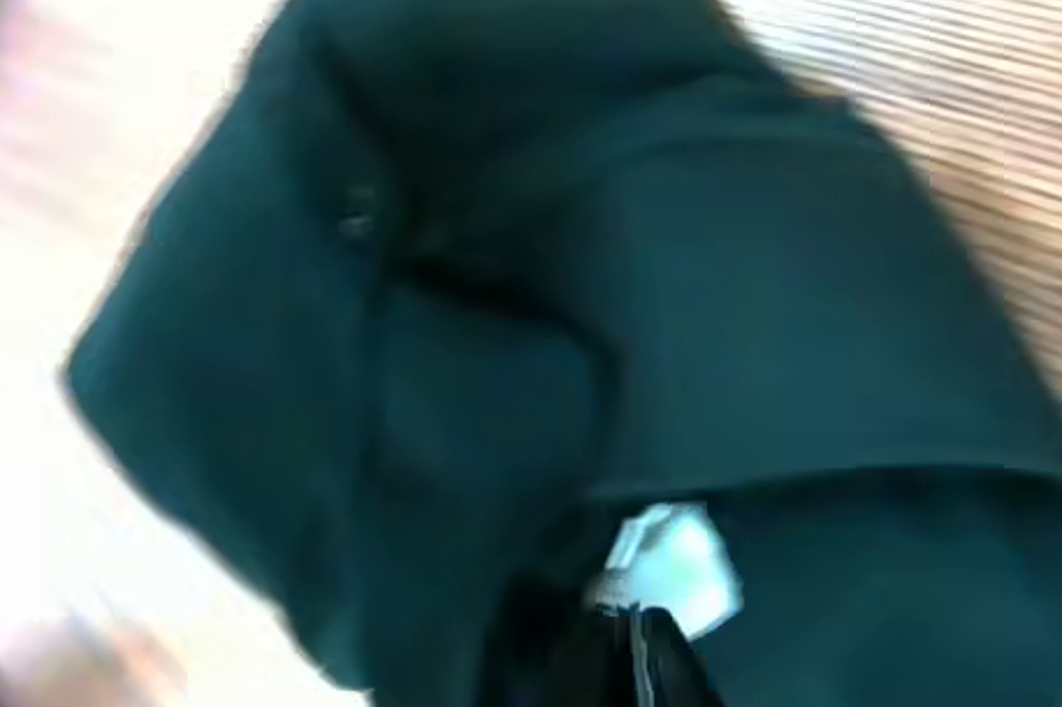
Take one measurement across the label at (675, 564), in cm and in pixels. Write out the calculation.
Actual size ≈ 2.5 cm
Edge pixels: (618, 540), (739, 592)
Apparent size = sqrt((739 - 618)^2 + (592 - 540)^2) = 132 px
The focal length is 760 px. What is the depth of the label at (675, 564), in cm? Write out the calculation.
Depth = focal length * actual size / apparent size = 760 * 2.5 / 132 = 14.4 cm
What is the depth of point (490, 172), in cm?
17.1
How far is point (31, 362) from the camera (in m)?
0.34
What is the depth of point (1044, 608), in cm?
14.0
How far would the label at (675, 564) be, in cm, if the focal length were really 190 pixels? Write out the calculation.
Depth = focal length * actual size / apparent size = 190 * 2.5 / 132 = 3.6 cm
